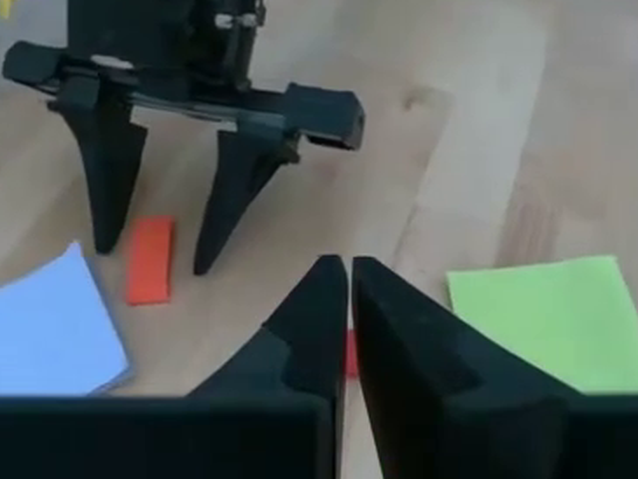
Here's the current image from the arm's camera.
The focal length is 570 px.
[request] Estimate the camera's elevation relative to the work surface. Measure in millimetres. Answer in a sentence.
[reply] The camera is at 240 millimetres.
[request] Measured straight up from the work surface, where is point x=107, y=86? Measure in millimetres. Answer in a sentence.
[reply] It's 70 millimetres up.
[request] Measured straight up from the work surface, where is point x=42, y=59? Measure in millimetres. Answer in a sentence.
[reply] It's 77 millimetres up.
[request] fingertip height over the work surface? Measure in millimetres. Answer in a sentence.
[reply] The tips are 145 millimetres up.
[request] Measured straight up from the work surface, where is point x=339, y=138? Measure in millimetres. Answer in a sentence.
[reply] Its height is 66 millimetres.
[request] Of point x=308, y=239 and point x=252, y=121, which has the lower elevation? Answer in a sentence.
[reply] It's point x=308, y=239.
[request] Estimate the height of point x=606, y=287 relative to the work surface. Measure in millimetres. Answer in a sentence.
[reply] Its height is 18 millimetres.
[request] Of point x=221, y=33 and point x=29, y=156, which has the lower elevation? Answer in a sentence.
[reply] It's point x=29, y=156.
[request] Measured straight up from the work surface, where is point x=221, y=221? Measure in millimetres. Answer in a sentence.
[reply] Its height is 27 millimetres.
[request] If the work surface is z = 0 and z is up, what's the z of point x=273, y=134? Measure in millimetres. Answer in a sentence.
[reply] Its height is 64 millimetres.
